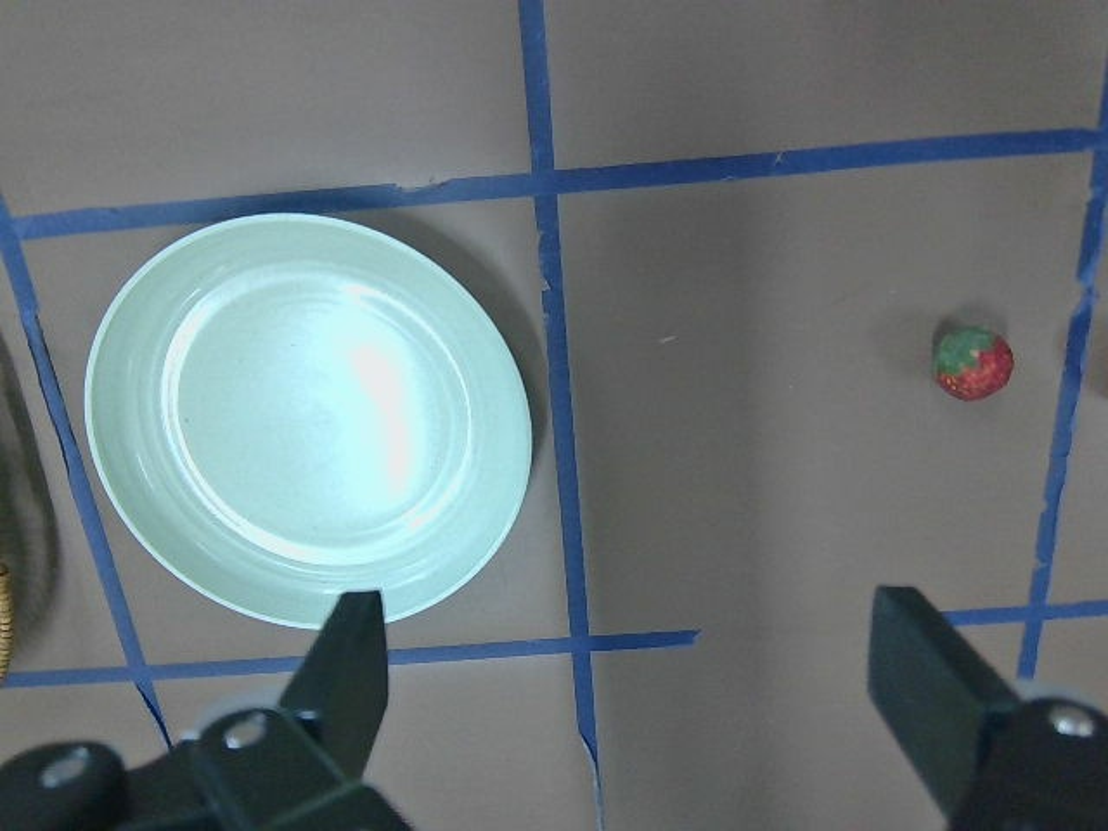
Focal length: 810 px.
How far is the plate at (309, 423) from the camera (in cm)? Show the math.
Actual size ≈ 19.4 cm
Opposite edges: (91, 441), (525, 397)
Size in pixels = sqrt((525 - 91)^2 + (441 - 397)^2) = 436 px
Distance from the camera = focal length * actual size / size in pixels = 810 * 19.4 / 436 = 36.0 cm
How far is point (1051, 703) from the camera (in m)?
0.103
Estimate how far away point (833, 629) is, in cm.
42.4
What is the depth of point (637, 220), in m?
0.350
